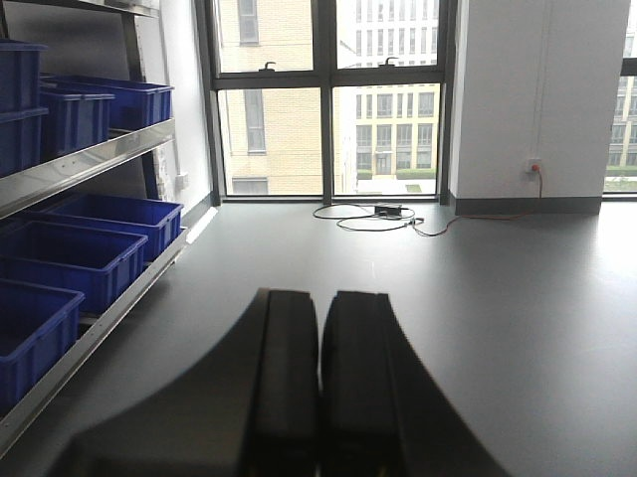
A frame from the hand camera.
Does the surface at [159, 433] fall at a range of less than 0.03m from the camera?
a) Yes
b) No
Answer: b)
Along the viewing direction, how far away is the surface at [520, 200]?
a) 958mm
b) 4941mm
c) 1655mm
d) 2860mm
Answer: d)
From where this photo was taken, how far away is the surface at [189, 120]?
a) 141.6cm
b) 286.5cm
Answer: b)
